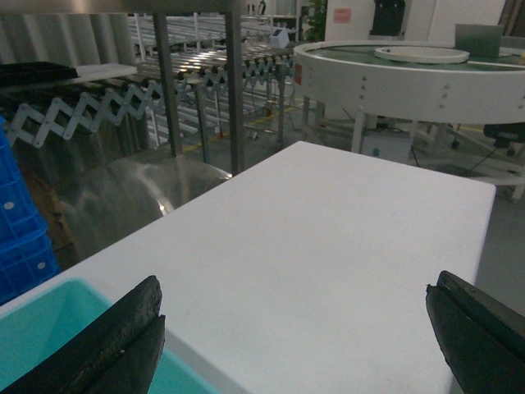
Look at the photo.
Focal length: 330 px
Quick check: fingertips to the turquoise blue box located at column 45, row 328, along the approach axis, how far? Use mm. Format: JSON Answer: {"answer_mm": 137}
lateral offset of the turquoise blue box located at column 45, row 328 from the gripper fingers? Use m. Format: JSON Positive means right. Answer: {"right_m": -0.222}
